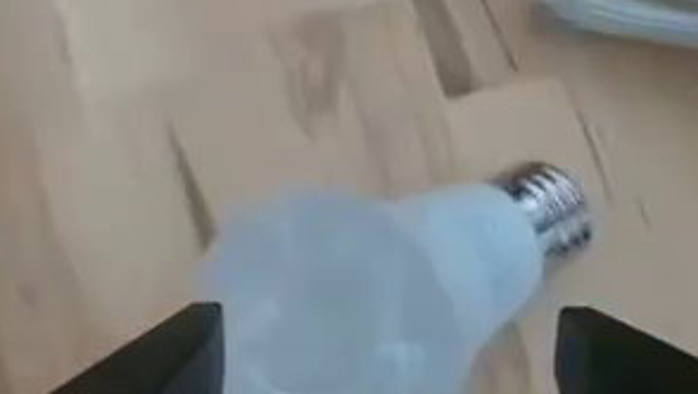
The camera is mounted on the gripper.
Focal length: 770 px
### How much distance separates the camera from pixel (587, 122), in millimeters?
201 mm

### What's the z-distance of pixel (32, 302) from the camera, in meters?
0.167 m

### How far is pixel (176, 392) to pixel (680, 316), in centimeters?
14.8 cm

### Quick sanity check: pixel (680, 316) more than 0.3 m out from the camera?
No

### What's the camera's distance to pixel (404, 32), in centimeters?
20.0 cm

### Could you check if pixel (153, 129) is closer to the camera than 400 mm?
Yes

